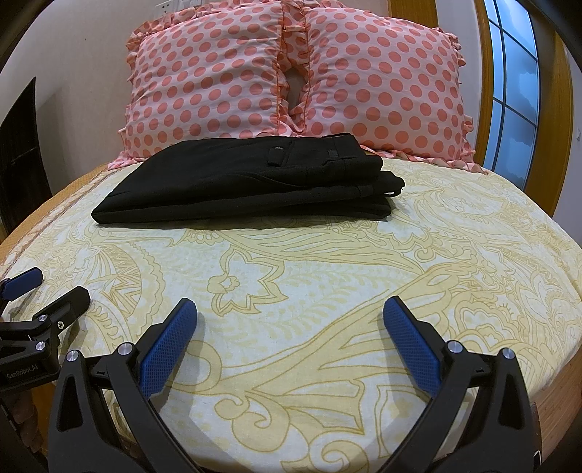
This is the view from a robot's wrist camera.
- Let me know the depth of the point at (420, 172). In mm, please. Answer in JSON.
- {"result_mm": 320}
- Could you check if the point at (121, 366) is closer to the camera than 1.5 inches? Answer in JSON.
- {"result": false}
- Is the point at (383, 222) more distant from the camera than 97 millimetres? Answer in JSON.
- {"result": true}
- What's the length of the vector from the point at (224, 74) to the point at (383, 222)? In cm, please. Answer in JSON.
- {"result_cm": 43.7}
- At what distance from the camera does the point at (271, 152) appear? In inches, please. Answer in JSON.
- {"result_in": 10.7}
